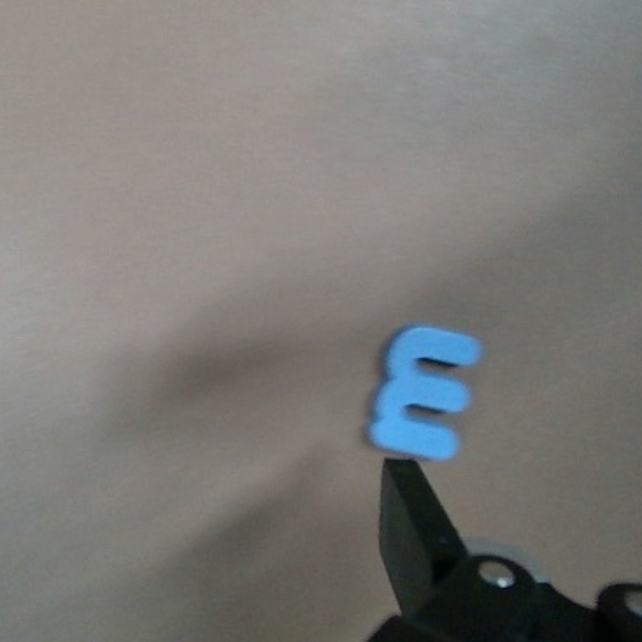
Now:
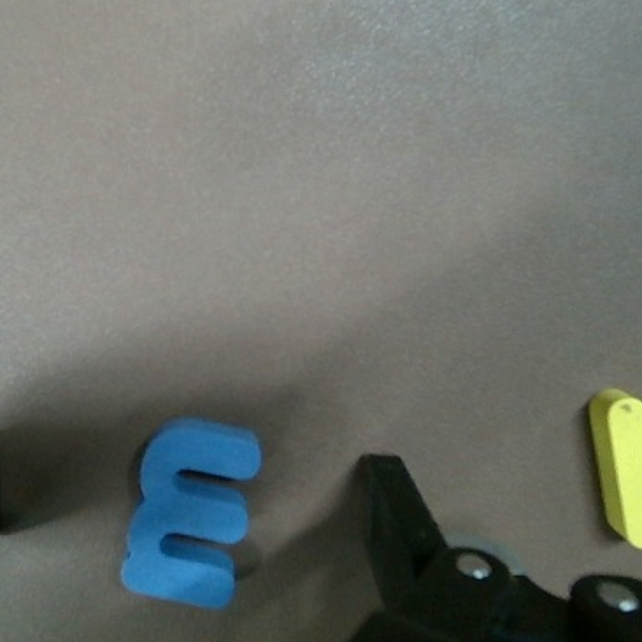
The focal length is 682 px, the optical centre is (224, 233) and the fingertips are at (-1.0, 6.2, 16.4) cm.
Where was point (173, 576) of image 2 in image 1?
[410, 435]
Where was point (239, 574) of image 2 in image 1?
[462, 433]
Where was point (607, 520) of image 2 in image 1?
out of view
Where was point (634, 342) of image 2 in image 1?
out of view
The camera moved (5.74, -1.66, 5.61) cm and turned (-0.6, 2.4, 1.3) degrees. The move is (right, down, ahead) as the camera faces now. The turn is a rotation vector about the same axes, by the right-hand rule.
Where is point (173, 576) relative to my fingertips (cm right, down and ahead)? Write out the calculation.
Same point in image 1: (410, 435)
Lens distortion: small
Corrected for the turn = (410, 435) rotated by (0.6, -2.4, -1.3) degrees = (384, 421)
Parallax in x = 384 - 173 = 211 px
Pixels from centre = 384 - 224 = 160 px
Depth = (focal length × move right - pixels from centre × move ahead) / parallax = (682 × 5.74 - 160 × 5.61) / 211 = (3914.68 - 897.6) / 211 = 3017.08 / 211 = 14.3 cm
Right of the camera = (x - centre x) × depth / focal length = (173 - 224) × 14.3 / 682 = -1.1 cm
Down from the camera = (y - centre y) × depth / focal length = (576 - 233) × 14.3 / 682 = 7.2 cm
Offset = (right, down, depth) - fingertips = (-1.1, 7.2, 14.3) - (-1.0, 6.2, 16.4) = (-0.1, 1.0, -2.1) cm
If I closed now, would that point be between the fingertips? yes
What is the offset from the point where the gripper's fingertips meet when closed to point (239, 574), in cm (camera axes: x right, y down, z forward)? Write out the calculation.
Same point in image 1: (462, 433)
Lens distortion: small
Corrected for the turn = (462, 433) rotated by (0.6, -2.4, -1.3) degrees = (434, 418)
Parallax in x = 434 - 239 = 195 px
Pixels from centre = 434 - 224 = 210 px
Depth = (focal length × move right - pixels from centre × move ahead) / parallax = (682 × 5.74 - 210 × 5.61) / 195 = (3914.68 - 1178.1) / 195 = 2736.58 / 195 = 14.0 cm
Right of the camera = (x - centre x) × depth / focal length = (239 - 224) × 14.0 / 682 = 0.3 cm
Down from the camera = (y - centre y) × depth / focal length = (574 - 233) × 14.0 / 682 = 7.0 cm
Offset = (right, down, depth) - fingertips = (0.3, 7.0, 14.0) - (-1.0, 6.2, 16.4) = (1.3, 0.8, -2.4) cm
If I closed now, would that point be between the fingertips? yes
